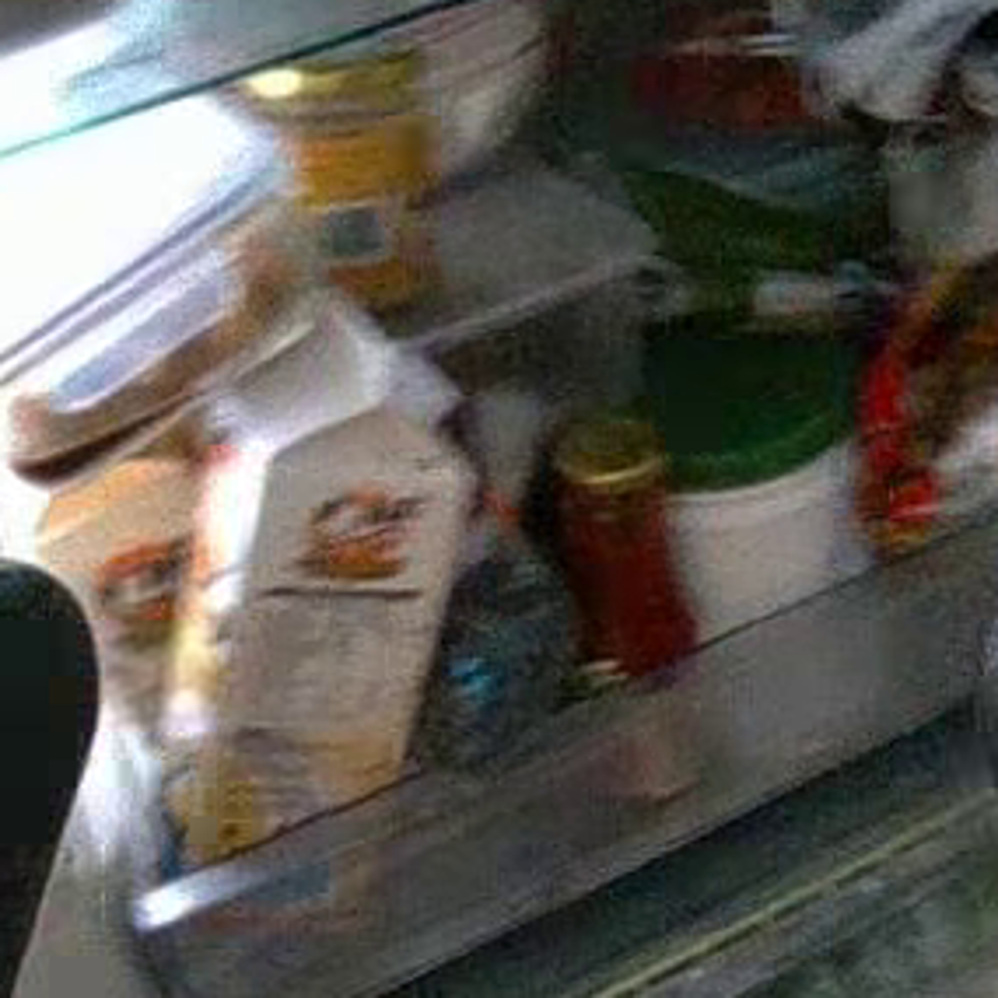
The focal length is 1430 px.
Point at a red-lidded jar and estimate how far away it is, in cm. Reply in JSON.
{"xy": [607, 456], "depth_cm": 48.9}
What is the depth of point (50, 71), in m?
0.398
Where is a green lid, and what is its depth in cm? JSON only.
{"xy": [747, 407], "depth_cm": 51.5}
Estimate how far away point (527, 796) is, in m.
0.513
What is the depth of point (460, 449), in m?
0.496
